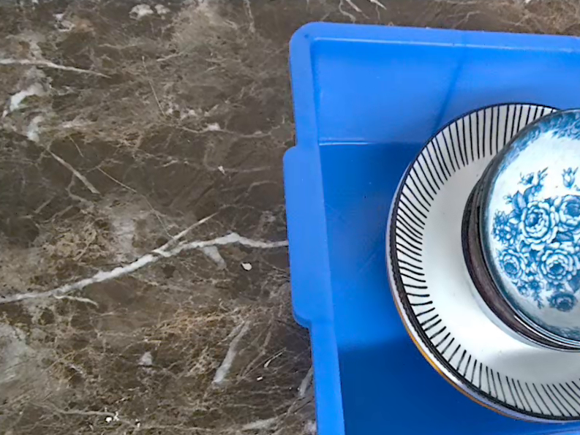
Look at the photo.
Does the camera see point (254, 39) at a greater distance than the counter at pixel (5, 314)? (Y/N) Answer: Y
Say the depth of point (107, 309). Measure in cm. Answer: ~34.0 cm
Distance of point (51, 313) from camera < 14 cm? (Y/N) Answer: N
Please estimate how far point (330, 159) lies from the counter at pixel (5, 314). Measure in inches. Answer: ~8.9 in
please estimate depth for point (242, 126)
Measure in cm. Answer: ~39.7 cm
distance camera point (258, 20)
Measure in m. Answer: ~0.439 m
